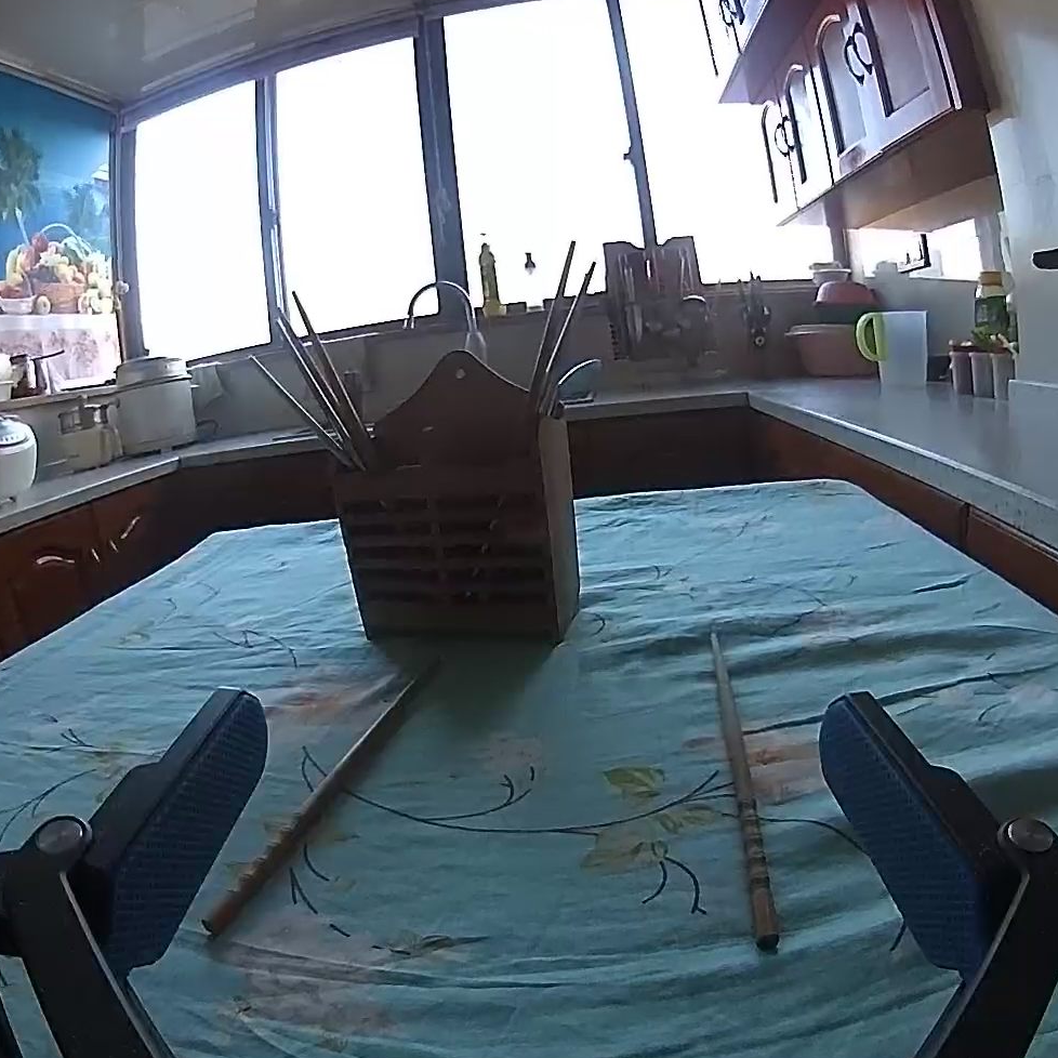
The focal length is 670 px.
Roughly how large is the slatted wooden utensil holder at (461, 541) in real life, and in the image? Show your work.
Real size ≈ 19.0 cm
Edges: (442, 359), (464, 634)
Size in the image = √((464 - 442)² + (634 - 359)²) = 276 px
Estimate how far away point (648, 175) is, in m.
1.997
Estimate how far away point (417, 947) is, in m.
0.177
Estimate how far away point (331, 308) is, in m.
2.196
